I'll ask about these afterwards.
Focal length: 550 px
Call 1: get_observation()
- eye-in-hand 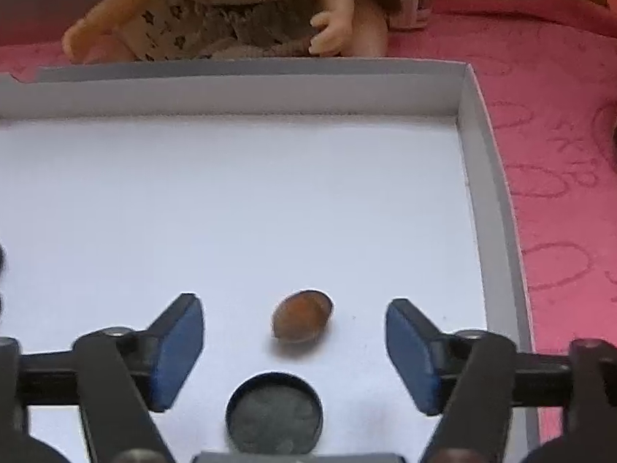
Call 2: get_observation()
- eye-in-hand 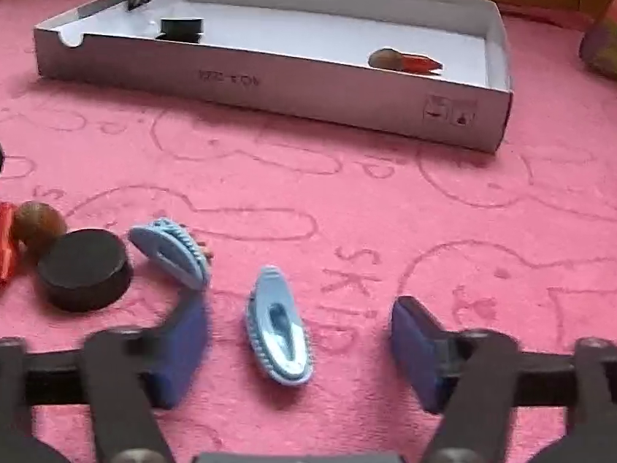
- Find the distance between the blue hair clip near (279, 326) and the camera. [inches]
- The camera is 6.2 inches from the blue hair clip near (279, 326).
